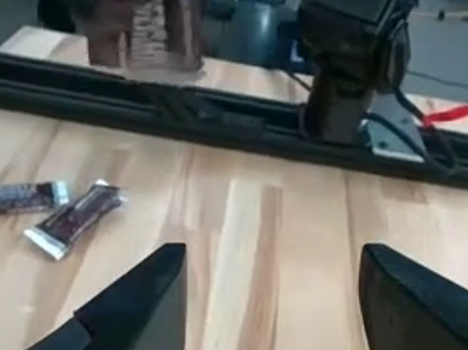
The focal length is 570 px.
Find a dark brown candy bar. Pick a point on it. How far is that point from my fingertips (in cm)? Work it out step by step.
Where the fingertips would meet: pixel (289, 276), depth ≈ 10.9 cm
Dark brown candy bar: pixel (54, 234), depth ≈ 37.4 cm
Ahead = object depth − fingertip depth = 37.4 − 10.9 = 26.5 cm
Right of the fingertips ≈ -13.0 cm
Down from the fingertips ≈ 1.7 cm
Total distance = √(ahead² + right² + down²) = √(26.5² + (-13.0)² + 1.7²) = 29.6 cm
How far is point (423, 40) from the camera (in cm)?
320.2
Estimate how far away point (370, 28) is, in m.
0.426
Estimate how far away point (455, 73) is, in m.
2.874
